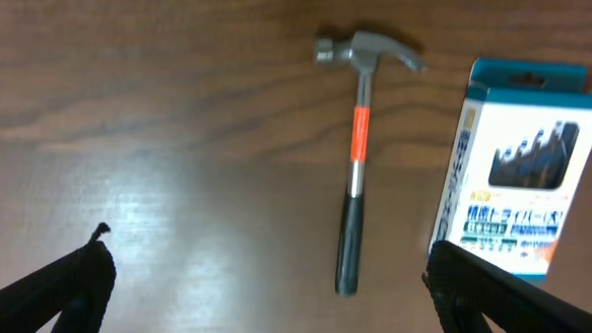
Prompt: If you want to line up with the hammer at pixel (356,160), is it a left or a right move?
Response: Right.

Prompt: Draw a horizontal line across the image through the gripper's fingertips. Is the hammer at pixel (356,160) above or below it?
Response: Above.

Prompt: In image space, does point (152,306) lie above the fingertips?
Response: No.

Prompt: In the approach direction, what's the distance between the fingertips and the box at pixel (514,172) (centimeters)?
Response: About 11.0 cm.

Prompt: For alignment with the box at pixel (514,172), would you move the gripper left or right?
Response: Right.

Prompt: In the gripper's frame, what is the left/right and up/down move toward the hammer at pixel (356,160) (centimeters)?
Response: 5.7 cm to the right, 2.4 cm down.

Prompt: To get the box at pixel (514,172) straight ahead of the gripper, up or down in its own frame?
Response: Down.

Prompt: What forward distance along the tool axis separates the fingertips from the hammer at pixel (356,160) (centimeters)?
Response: About 11.8 cm.

